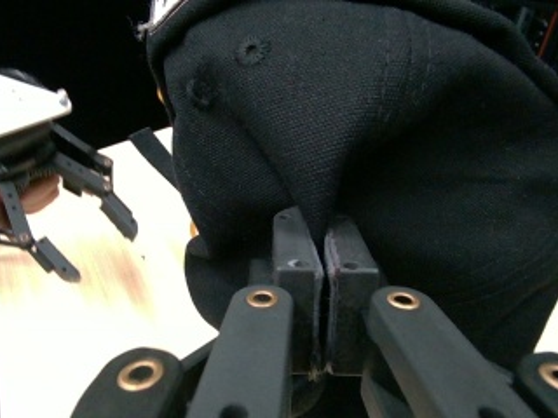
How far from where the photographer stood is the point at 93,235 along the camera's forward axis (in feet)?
1.559

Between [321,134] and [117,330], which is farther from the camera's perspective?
[117,330]

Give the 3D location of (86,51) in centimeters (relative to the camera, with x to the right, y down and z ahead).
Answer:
(-57.2, -46.9, 110.7)

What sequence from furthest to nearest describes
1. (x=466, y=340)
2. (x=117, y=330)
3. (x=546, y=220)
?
1. (x=117, y=330)
2. (x=546, y=220)
3. (x=466, y=340)

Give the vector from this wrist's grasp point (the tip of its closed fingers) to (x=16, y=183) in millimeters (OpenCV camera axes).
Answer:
(-206, -26, 169)

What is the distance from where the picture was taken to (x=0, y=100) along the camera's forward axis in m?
0.239

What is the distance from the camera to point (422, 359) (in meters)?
0.055

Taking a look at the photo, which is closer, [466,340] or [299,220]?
[466,340]

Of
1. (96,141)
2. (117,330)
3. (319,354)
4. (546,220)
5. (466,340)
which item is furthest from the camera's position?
(96,141)

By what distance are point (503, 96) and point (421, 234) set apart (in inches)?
1.62

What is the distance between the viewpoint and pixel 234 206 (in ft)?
0.378

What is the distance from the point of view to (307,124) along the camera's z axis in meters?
0.091

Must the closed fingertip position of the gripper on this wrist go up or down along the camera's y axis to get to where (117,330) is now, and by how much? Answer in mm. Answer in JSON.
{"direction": "down", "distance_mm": 112}

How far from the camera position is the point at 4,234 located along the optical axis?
27.2cm

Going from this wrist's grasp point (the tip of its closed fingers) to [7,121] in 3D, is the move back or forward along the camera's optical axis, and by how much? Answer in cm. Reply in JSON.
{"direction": "forward", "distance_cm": 12.8}

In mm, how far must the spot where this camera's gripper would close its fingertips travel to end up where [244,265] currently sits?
31

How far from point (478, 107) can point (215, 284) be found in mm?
106

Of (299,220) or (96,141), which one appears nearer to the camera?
(299,220)

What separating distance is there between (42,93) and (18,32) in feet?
3.296

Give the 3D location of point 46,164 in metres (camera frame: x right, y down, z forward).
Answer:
(-0.185, -0.035, 0.296)

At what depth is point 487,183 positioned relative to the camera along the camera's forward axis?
108 mm

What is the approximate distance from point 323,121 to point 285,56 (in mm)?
21

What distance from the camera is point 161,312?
380mm

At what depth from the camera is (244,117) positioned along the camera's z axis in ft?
0.329

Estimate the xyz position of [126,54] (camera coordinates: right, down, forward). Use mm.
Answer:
(-479, -485, 1174)

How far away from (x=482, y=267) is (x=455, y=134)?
0.037 meters
